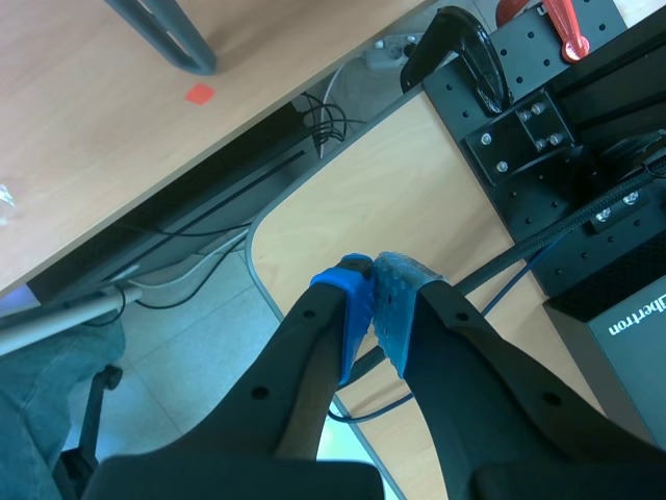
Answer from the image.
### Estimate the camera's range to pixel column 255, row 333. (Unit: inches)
Maybe 46.7 inches.

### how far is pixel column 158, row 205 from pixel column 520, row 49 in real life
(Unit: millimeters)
It's about 474 millimeters.

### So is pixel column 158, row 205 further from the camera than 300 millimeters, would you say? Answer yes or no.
Yes.

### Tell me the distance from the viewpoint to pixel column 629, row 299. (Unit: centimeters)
Depth: 33.9 centimeters.

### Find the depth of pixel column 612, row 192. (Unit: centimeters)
Looks like 32.8 centimeters.

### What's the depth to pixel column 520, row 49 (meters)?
About 0.383 meters from the camera.

